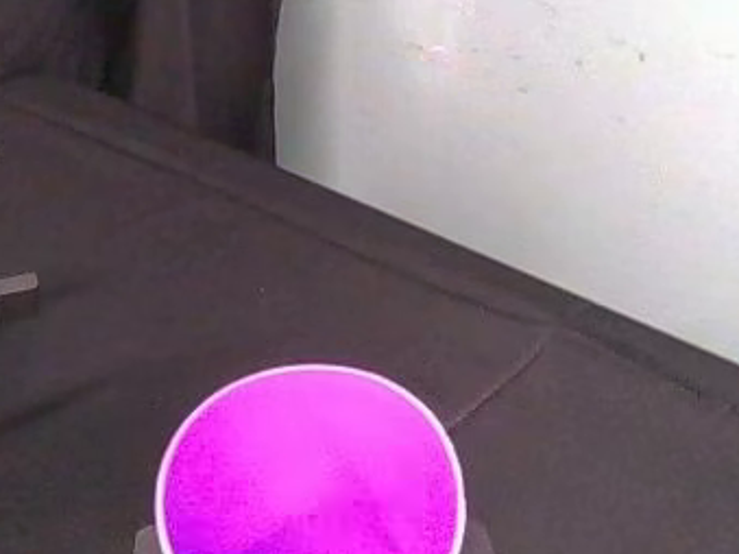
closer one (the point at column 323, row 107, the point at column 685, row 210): point at column 685, row 210
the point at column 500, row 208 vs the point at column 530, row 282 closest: point at column 530, row 282
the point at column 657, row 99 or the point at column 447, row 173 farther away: point at column 447, row 173
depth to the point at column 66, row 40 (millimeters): 800
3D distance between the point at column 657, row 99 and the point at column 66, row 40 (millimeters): 531
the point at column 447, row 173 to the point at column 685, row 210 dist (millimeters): 242
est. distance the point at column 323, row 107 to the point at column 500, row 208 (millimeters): 245
